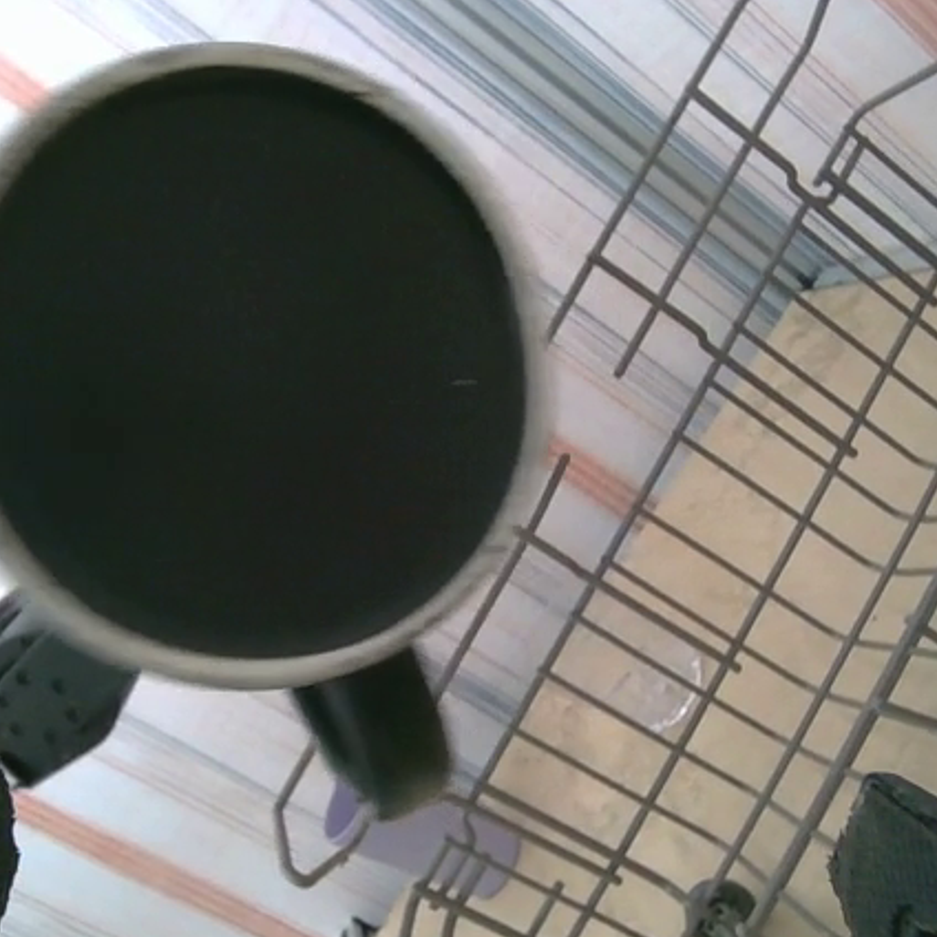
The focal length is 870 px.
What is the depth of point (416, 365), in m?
0.12
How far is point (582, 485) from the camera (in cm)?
80.1
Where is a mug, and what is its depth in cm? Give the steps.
Pixel: (235, 359)
Edge pixels: (146, 669), (329, 59)
Apparent size = √((329 − 146)² + (669 − 59)²) = 637 px
Physical size ≈ 7.9 cm
Depth = focal length × physical size ÷ apparent size = 870 × 7.9 ÷ 637 = 10.8 cm
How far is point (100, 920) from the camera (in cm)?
80.1
